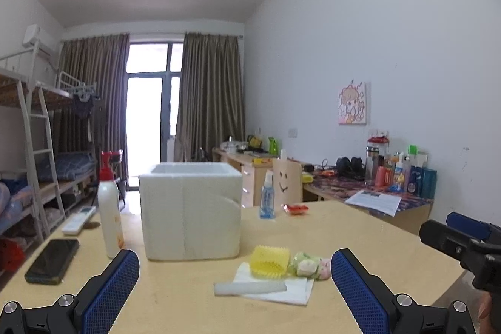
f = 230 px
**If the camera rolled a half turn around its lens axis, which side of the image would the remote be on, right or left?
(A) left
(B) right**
B

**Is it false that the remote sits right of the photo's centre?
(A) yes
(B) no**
A

